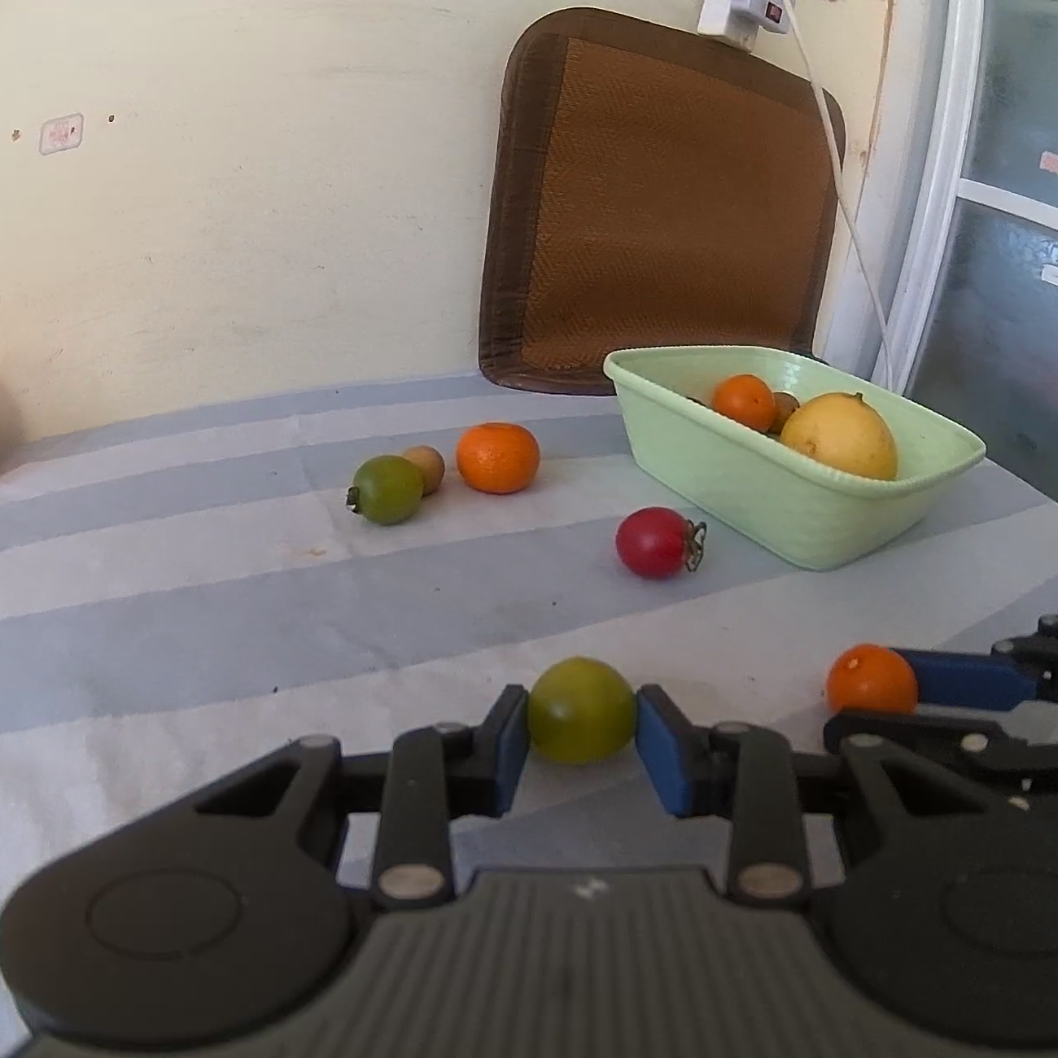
- With the yellow citrus as the goal, is the required motion of the green fruit at (x=581, y=711) to the left or to the right in the image?
- right
- With the yellow citrus as the goal, is the required motion of the red tomato at (x=654, y=543) to the left or to the right in the image?
- right
- Horizontal direction for moving the small orange fruit at (x=870, y=679) to the red tomato at (x=654, y=543)? (left/right)
- left
- Does the red tomato at (x=654, y=543) come in narrower than 8 cm? (yes/no)
- yes
- Is the green fruit at (x=581, y=711) positioned on the right or on the left of the green basin at (x=746, y=490), as seen in the image?
- left
- The small orange fruit at (x=870, y=679) doesn't move, so does the green basin at (x=746, y=490) have to travel farther from the camera or closer to the camera to get to it?
- closer
- Relative to the green fruit at (x=581, y=711), is the red tomato at (x=654, y=543) closer to or farther from the camera?
- farther
- Destination is the small orange fruit at (x=870, y=679). Moving the yellow citrus there: closer to the camera or farther from the camera?
- closer
